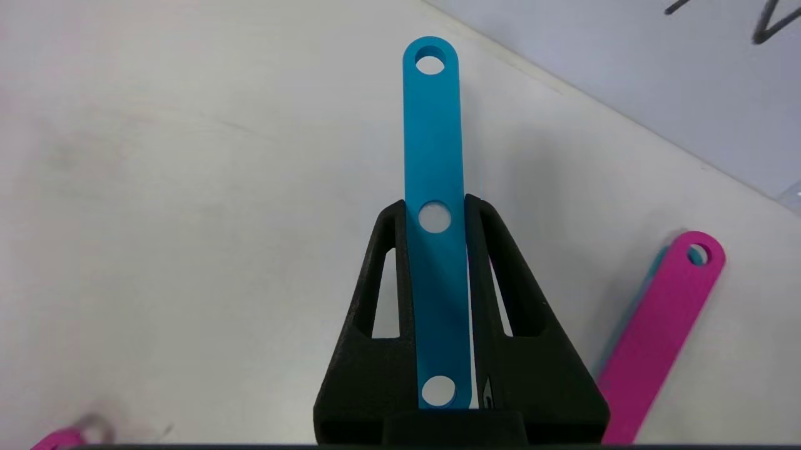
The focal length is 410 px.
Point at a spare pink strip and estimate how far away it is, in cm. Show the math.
Location: (663, 324)
Edges: (627, 324), (680, 351)
Span in the image = sqrt((680 - 627)**2 + (351 - 324)**2) = 59 px
Real span ~ 2.2 cm
Depth = focal length * real span / span in the image = 410 * 2.2 / 59 = 15.3 cm
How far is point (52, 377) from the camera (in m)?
0.17
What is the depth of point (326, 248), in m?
0.18
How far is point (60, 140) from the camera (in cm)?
19.4
